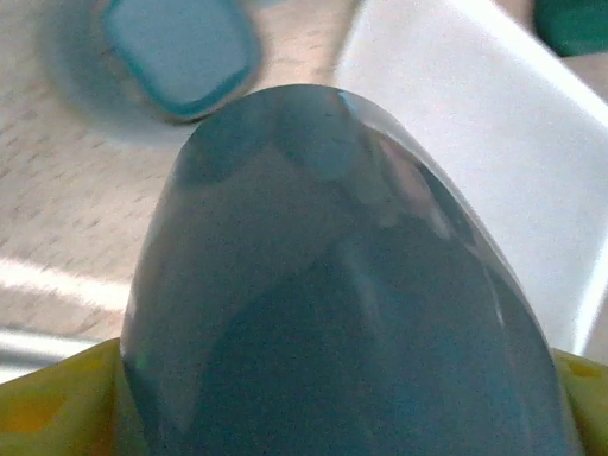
How far apart are the spot at 70,206 and the grey-blue mug at 341,314 in real space, point to point?
Answer:
21.2 centimetres
Of the spot at 330,5 and the grey-blue mug at 341,314, which lies nearer to the camera?
Answer:
The grey-blue mug at 341,314
Which sits further from the lens, the spot at 70,206 or the spot at 556,119?
Answer:
The spot at 556,119
How far are the spot at 263,235 and the spot at 570,116 from each other?
Answer:
41.4 centimetres
The spot at 574,419 and the spot at 570,116: which one is nearer to the camera?
Answer:
The spot at 574,419
I'd like the distance from the camera to the spot at 263,235.
Answer:
7.0 centimetres
